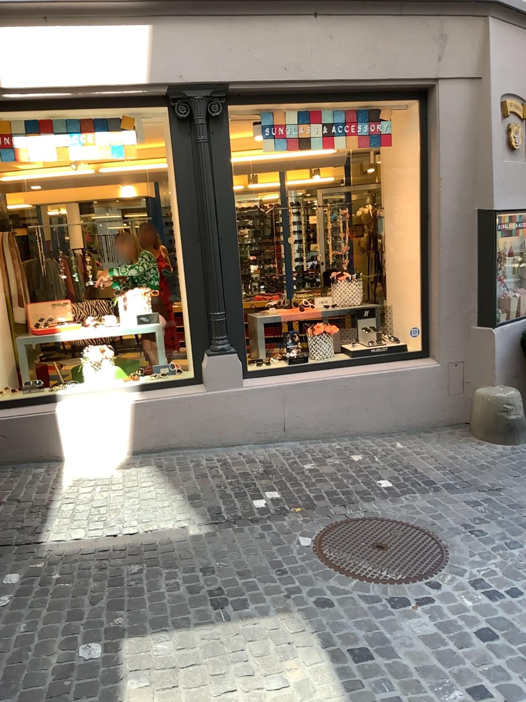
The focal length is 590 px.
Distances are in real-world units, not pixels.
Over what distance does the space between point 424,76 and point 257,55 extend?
4.42 feet

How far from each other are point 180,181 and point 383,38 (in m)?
1.90

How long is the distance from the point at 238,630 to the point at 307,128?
3.67 meters

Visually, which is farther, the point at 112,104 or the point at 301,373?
the point at 301,373

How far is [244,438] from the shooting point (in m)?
4.88

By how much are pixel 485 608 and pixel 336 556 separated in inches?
30.2

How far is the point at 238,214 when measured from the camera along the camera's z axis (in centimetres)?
492

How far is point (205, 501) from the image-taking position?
386cm

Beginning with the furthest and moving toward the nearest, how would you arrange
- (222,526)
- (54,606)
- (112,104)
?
(112,104) > (222,526) > (54,606)

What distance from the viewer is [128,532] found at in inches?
136

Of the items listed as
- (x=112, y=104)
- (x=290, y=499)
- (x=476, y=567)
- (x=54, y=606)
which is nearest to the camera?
(x=54, y=606)

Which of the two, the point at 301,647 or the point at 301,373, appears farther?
the point at 301,373

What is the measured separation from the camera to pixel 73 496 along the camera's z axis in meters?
3.95

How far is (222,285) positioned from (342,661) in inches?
120

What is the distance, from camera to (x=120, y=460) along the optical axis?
457 centimetres

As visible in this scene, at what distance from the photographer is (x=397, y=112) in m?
4.92

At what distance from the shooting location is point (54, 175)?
443 cm

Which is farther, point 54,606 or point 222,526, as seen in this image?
point 222,526

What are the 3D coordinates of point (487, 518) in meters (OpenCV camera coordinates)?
(1.35, 1.02, 3.54)

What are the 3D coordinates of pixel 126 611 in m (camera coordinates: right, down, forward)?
(-0.63, 1.19, 2.67)

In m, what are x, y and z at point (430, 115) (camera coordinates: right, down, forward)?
(1.34, -1.88, 4.72)

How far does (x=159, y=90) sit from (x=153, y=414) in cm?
241

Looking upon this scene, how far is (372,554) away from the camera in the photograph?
3.13 m
